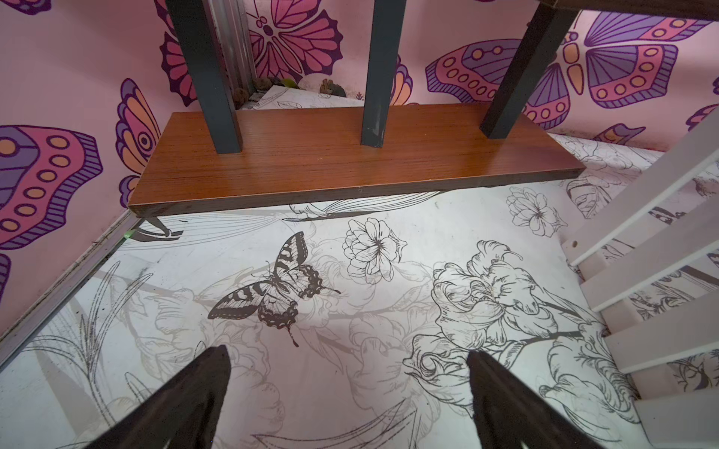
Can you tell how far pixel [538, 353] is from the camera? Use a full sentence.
Pixel [538, 353] has a depth from the camera of 17.3 centimetres.
